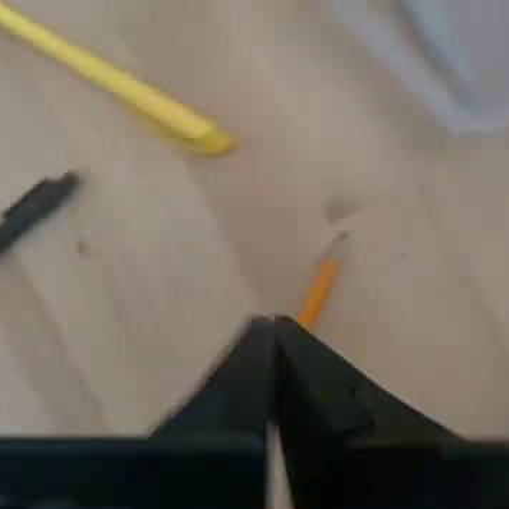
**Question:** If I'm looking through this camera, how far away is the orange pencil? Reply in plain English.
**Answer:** Depth: 21.6 cm.

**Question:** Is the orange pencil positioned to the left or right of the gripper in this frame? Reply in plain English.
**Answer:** I'm going with right.

